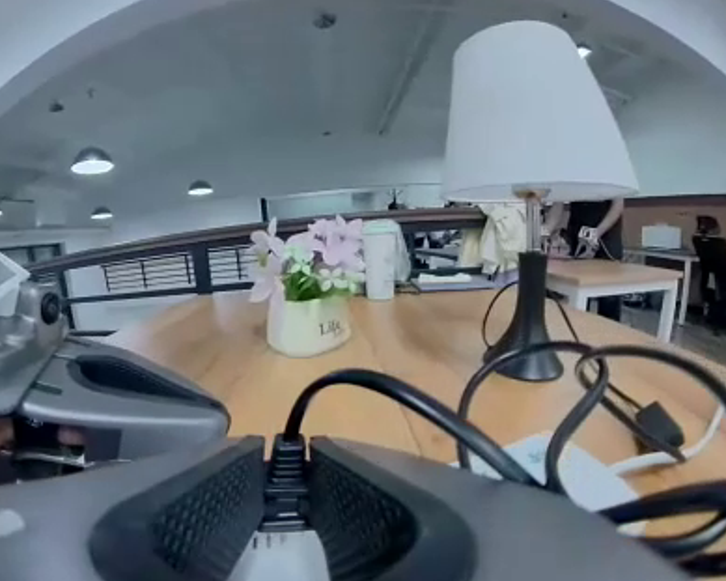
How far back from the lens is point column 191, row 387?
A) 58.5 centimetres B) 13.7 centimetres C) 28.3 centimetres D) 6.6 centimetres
B) 13.7 centimetres
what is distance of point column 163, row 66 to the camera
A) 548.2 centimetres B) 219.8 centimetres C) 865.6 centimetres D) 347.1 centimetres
B) 219.8 centimetres
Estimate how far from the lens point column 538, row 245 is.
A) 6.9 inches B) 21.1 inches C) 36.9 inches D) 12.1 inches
D) 12.1 inches
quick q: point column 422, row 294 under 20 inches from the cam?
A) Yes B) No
B) No
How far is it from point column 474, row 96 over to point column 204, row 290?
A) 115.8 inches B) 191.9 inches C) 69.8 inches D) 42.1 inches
D) 42.1 inches
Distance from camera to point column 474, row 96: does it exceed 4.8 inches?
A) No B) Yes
B) Yes
